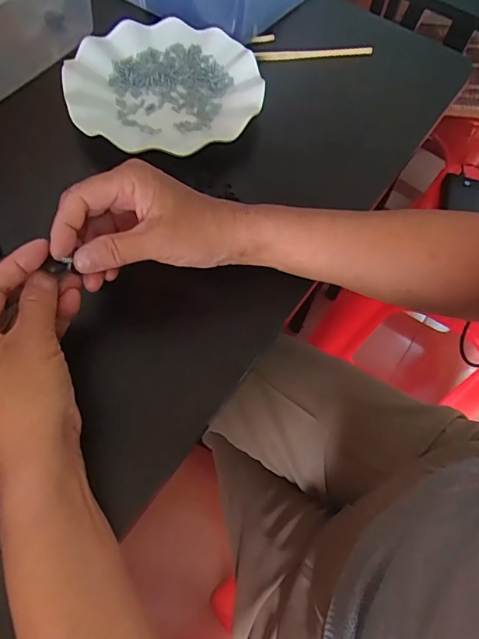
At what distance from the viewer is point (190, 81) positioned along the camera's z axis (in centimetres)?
46.1

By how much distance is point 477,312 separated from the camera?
34.6cm

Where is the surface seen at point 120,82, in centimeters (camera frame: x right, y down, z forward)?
(-11.8, -23.6, 45.1)

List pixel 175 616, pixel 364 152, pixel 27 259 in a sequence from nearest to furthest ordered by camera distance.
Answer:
pixel 27 259
pixel 364 152
pixel 175 616

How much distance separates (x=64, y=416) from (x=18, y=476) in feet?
0.129

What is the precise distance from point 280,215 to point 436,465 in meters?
0.262

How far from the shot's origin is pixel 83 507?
9.43 inches

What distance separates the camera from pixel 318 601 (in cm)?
36.1

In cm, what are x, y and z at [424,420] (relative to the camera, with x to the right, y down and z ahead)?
(18.2, 10.0, 44.3)

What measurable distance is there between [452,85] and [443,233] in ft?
0.989

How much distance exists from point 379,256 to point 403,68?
1.075ft

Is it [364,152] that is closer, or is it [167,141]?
[167,141]

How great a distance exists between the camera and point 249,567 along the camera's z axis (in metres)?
0.427

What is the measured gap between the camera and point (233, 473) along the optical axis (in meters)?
0.468

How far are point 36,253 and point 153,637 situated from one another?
225 mm

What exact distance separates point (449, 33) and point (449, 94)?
6.15 inches

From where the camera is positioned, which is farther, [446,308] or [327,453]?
[327,453]

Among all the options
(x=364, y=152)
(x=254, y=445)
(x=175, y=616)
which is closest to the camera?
(x=254, y=445)

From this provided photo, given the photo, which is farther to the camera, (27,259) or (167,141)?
(167,141)

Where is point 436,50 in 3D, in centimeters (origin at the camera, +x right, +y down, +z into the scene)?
(22.7, -31.0, 52.1)

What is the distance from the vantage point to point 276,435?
1.478 ft

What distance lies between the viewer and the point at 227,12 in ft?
1.555

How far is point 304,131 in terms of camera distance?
22.41 inches
